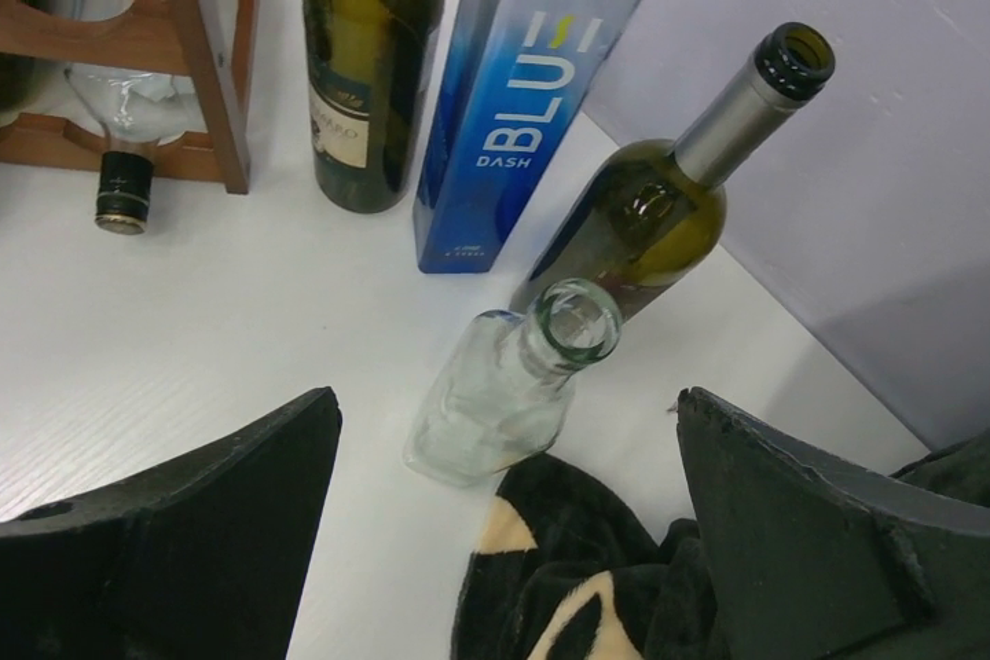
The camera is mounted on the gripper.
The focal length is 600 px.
Decreasing the gripper's distance from the wine rack at (161,37) requires a lateral move to the left.
If the robot picked up the wine rack at (161,37), it would carry it to the wine bottle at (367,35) by moving it to the right in the frame.
